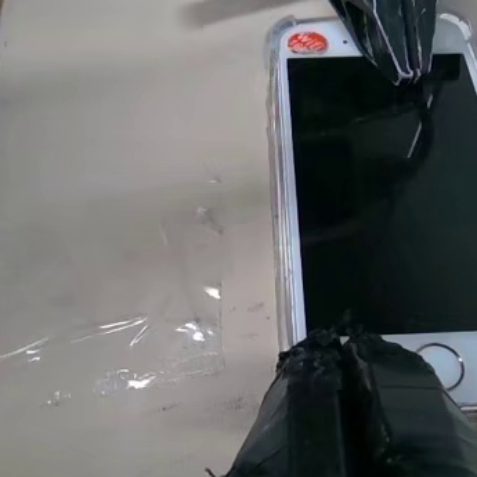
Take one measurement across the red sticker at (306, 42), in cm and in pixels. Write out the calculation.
Actual span ~ 1.2 cm
Endpoints: (288, 42), (328, 42)
Span in pixels = 328 - 288 = 40 px
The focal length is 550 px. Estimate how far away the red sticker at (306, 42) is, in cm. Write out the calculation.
Depth = focal length * actual span / span in pixels = 550 * 1.2 / 40 = 16.5 cm
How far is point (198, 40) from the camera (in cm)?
16.6
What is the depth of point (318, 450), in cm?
6.3
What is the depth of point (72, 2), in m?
0.182
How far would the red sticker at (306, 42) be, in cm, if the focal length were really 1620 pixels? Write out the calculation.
Depth = focal length * actual span / span in pixels = 1620 * 1.2 / 40 = 48.6 cm
